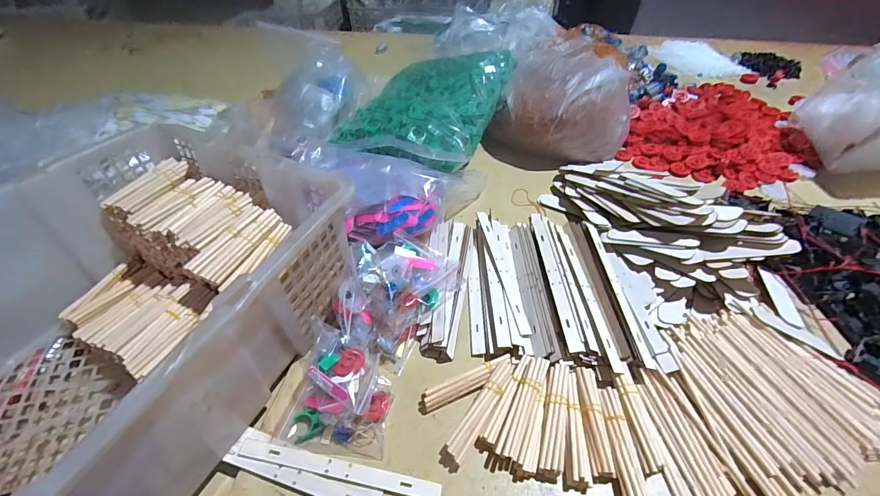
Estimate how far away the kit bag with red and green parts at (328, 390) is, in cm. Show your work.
Opposite edges: (355, 335), (316, 452)
Real size ~ 12.9 cm
Size in pixels = sqrt((355 - 316)**2 + (452 - 335)**2) = 123 px
Focal length ~ 380 px
Depth = focal length * real size / size in pixels = 380 * 12.9 / 123 = 39.9 cm
